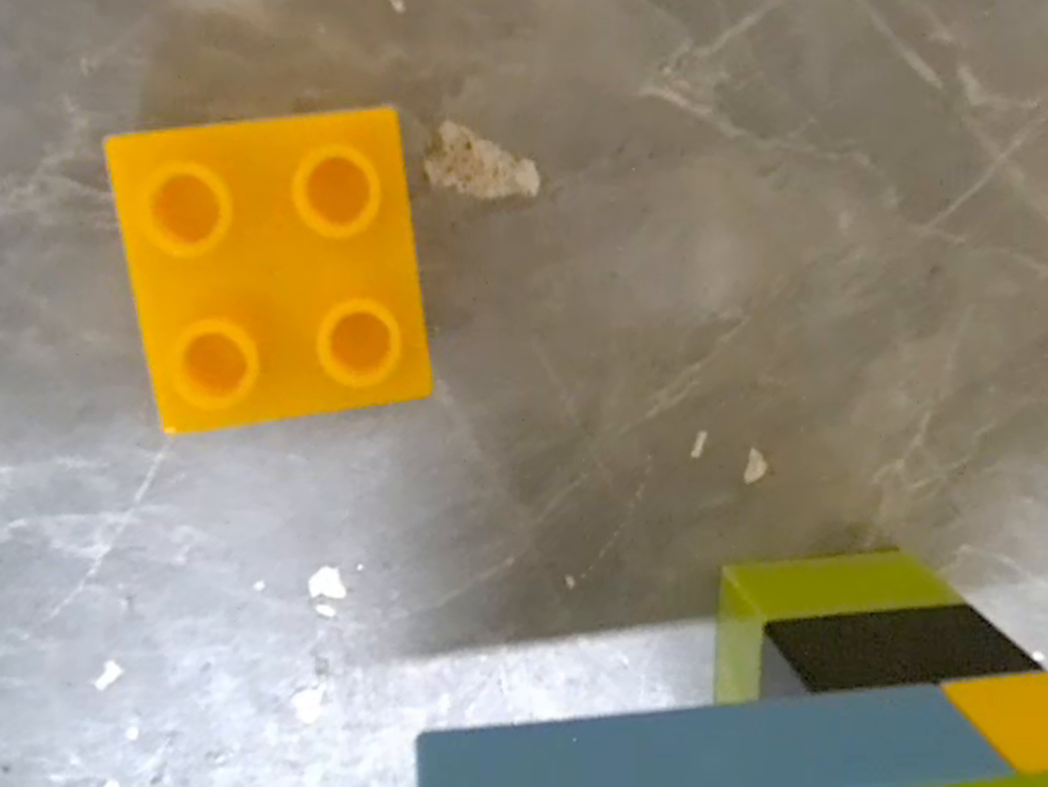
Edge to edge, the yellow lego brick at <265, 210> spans 0.031 meters.
